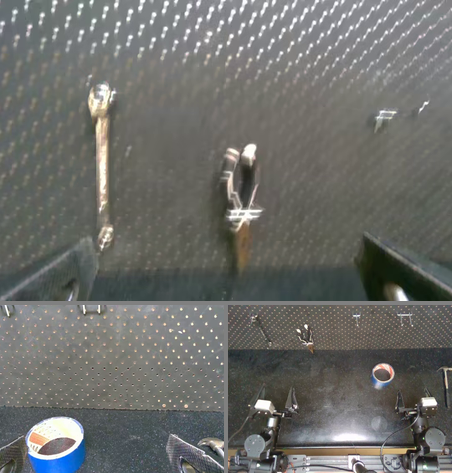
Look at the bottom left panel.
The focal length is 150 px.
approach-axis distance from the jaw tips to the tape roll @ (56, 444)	13 centimetres
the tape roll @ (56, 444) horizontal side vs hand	left
